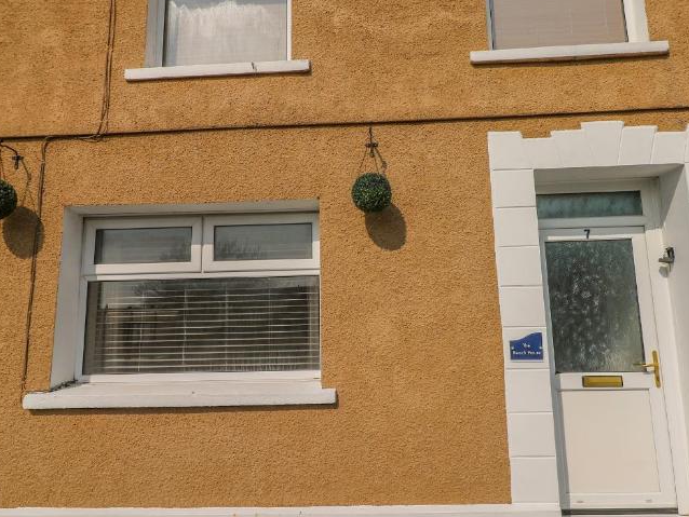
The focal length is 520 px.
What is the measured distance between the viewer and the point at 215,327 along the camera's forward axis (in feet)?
12.5

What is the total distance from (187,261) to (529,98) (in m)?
2.73

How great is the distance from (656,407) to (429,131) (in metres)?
2.51

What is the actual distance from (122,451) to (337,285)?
177 centimetres

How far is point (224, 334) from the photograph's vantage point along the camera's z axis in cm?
382

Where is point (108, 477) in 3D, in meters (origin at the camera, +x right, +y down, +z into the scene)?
(-1.53, 1.42, 3.47)

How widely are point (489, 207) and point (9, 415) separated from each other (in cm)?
352

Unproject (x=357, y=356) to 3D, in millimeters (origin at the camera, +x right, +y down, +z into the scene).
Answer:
(96, 646, 3437)

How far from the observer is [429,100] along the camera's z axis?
360cm

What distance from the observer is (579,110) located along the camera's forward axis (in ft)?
11.5

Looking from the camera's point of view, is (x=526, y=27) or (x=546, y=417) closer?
(x=546, y=417)

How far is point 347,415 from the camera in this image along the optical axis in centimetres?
340

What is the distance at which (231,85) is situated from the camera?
12.3 feet

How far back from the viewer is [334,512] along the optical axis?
129 inches

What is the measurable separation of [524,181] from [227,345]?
2.41 metres

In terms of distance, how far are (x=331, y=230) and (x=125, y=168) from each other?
1.55 meters

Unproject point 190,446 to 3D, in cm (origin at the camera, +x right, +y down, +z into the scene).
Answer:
(-99, 122, 345)

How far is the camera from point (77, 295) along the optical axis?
12.7 feet

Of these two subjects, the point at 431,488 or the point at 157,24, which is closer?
the point at 431,488

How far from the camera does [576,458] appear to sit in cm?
360
